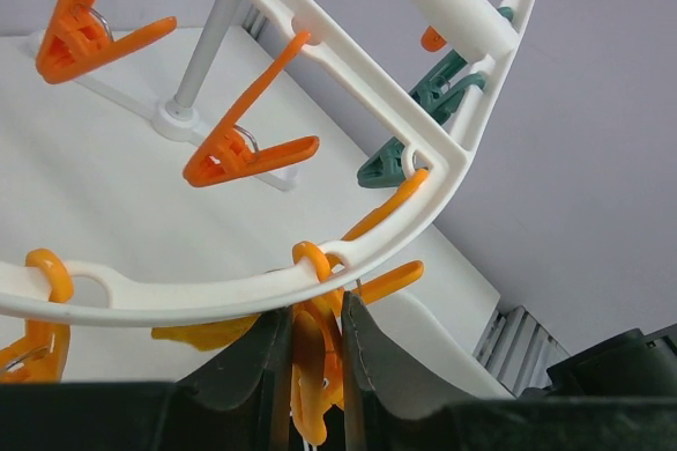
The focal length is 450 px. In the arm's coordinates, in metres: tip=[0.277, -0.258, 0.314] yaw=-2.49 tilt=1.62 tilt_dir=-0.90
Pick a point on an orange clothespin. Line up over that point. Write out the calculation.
Orange clothespin: pixel (313, 368)
Spot straight below the gripper: (316, 306)
Gap right in the picture: about 0.001 m
Gap up in the picture: about -0.021 m
Picture right, in the arm's axes = (cos(yaw), sin(yaw)) = (cos(-2.49), sin(-2.49)) = (-0.795, -0.606)
Picture up, in the arm's axes = (-sin(yaw), cos(yaw)) = (0.606, -0.795)
Move = gap right * picture right + gap up * picture up = 0.001 * (-0.795, -0.606) + (-0.021) * (0.606, -0.795) = (-0.014, 0.016) m
Goal = tip + move = (0.277, -0.258) + (-0.014, 0.016) = (0.263, -0.242) m
Distance to move = sqrt((-0.014)^2 + 0.016^2) = 0.021 m
Lined up to begin with (within 0.02 m)? 0.021 >= 0.02, so no
